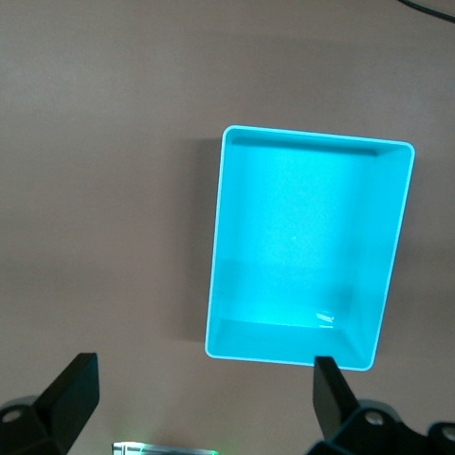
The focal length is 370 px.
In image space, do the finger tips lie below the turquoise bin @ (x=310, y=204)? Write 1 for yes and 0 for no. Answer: 1
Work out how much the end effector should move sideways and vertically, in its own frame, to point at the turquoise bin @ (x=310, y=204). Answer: 128 mm to the right / 52 mm up
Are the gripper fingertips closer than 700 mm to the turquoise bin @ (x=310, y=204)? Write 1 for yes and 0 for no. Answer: 1
